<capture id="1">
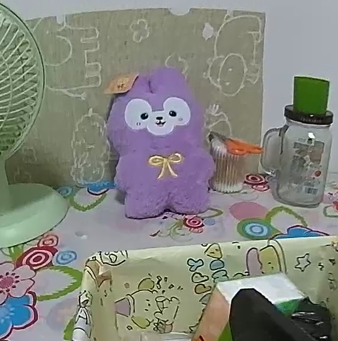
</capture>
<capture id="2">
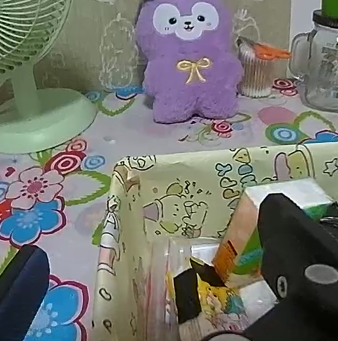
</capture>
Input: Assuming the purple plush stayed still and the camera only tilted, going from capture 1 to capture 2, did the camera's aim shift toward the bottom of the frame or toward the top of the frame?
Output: Toward the bottom of the frame
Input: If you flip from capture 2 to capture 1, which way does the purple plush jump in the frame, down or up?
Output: Down
